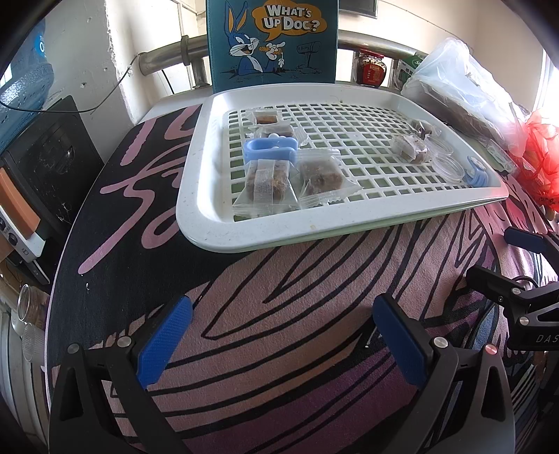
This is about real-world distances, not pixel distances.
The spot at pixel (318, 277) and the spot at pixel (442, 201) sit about 4 inches from each other.
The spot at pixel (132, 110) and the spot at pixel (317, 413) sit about 20 inches from each other.
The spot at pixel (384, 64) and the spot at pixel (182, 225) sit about 23 inches from each other.
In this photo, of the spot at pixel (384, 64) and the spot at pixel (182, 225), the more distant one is the spot at pixel (384, 64).
